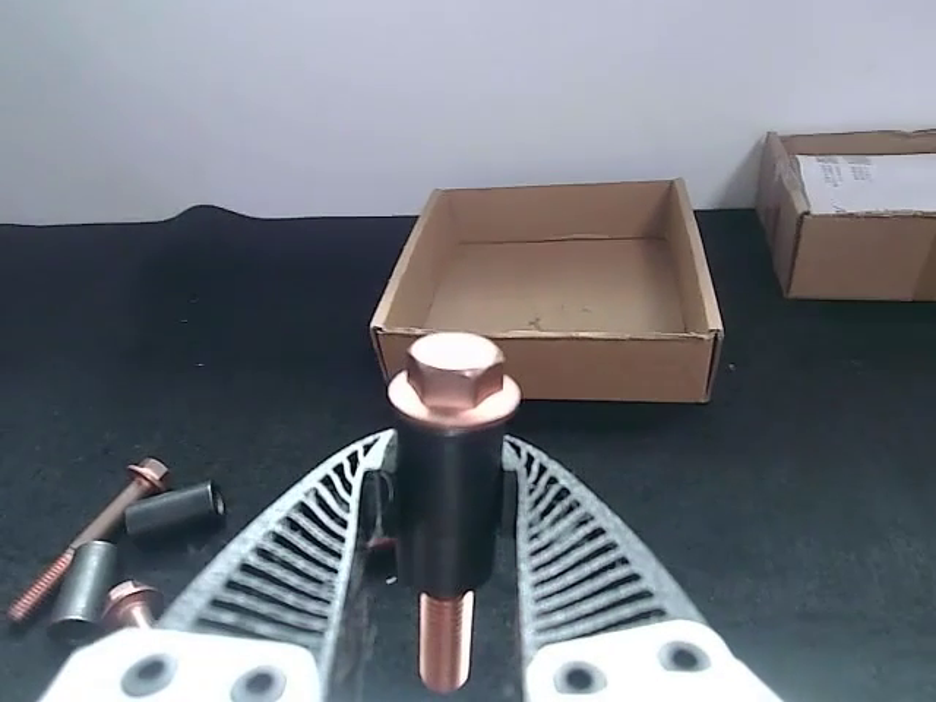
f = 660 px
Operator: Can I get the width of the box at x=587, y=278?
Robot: 14.9 cm.
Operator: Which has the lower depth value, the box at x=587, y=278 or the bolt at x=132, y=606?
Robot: The bolt.
